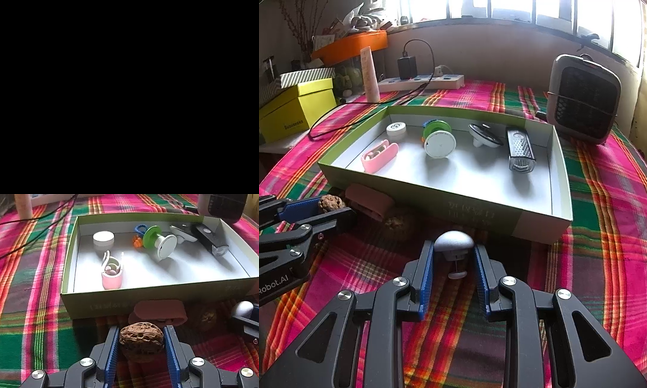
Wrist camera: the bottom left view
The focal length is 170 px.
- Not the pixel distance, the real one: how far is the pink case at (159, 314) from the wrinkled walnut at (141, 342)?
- 0.036 m
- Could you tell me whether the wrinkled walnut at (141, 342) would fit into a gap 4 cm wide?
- yes
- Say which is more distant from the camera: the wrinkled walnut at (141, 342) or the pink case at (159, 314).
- the pink case
